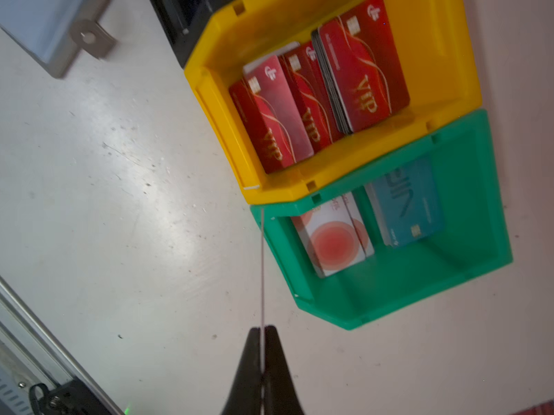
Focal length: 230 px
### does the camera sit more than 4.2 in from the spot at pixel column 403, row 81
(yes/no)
yes

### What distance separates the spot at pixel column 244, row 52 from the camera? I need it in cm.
Maybe 19 cm.

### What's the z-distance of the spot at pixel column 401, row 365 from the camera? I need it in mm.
Close to 324 mm.

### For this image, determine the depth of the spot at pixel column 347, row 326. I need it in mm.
I'd estimate 208 mm.

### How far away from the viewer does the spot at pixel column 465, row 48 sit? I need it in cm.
Estimated at 15 cm.

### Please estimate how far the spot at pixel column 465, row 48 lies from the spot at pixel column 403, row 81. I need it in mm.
Close to 56 mm.

